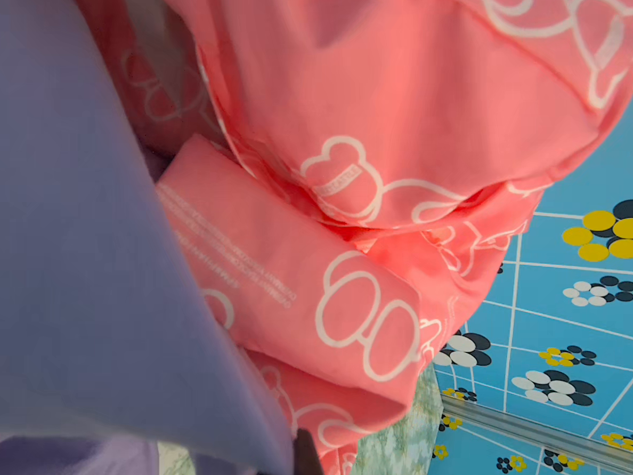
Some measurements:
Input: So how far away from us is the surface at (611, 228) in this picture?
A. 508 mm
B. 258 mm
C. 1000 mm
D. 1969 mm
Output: A. 508 mm
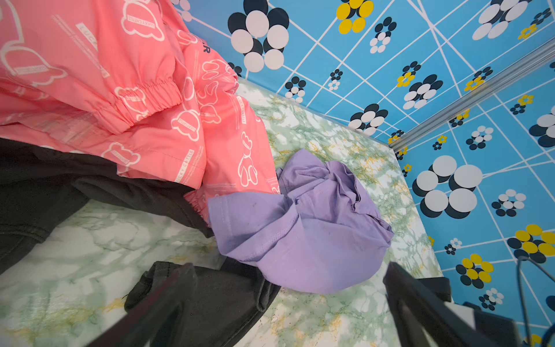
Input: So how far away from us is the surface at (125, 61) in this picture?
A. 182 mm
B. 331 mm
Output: A. 182 mm
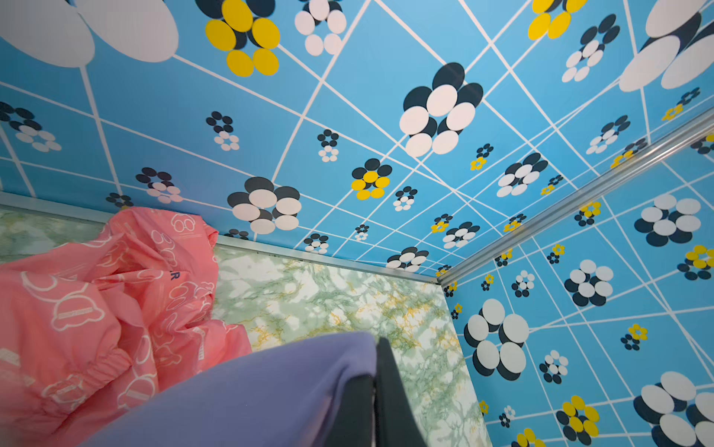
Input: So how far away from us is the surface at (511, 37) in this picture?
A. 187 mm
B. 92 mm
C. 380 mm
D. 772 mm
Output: C. 380 mm
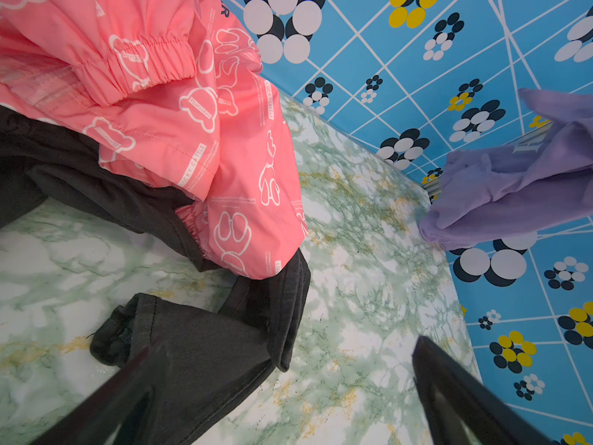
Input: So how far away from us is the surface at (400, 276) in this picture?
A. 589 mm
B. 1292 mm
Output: A. 589 mm
